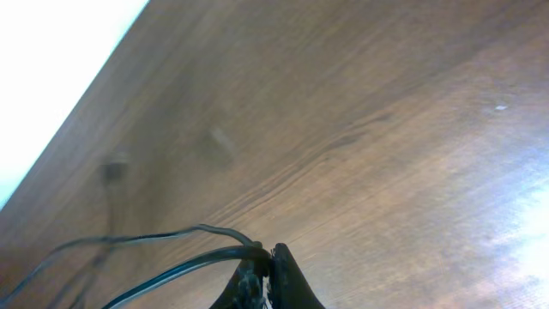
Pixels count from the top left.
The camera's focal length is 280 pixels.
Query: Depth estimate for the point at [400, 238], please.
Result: 35.5 centimetres
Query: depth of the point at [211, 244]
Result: 48.1 centimetres
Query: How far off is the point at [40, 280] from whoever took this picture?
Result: 72.6 centimetres
